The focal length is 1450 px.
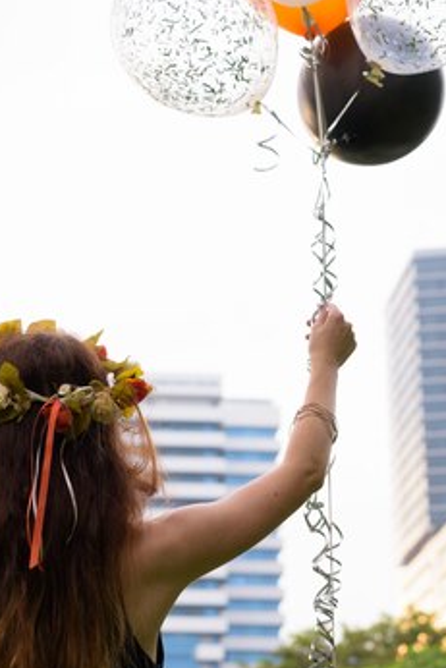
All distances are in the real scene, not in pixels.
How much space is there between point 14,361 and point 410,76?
1436 mm

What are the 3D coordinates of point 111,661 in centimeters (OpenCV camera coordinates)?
(-16, 46, 204)

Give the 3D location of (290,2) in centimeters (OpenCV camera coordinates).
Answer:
(15, -71, 312)

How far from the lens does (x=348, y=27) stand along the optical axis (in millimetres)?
3307

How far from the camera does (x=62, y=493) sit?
210cm

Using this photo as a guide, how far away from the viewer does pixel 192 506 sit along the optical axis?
201 cm

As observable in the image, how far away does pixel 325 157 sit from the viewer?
3119 mm

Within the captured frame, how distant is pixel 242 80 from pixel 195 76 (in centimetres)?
10

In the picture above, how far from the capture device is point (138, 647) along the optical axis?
2055mm

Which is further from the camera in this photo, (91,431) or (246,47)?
(246,47)

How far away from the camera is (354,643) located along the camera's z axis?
35608mm

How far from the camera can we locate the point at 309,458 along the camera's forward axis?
6.98 feet

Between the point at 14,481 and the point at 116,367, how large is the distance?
24cm

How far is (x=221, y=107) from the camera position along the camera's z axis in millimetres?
3246

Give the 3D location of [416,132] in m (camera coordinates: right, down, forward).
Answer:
(0.43, -0.45, 3.27)

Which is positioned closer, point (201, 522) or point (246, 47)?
point (201, 522)

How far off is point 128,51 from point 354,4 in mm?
523

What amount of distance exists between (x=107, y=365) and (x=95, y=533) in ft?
0.90

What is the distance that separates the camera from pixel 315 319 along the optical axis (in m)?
2.40

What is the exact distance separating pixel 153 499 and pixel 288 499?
10.5 inches

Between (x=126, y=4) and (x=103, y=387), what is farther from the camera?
(x=126, y=4)
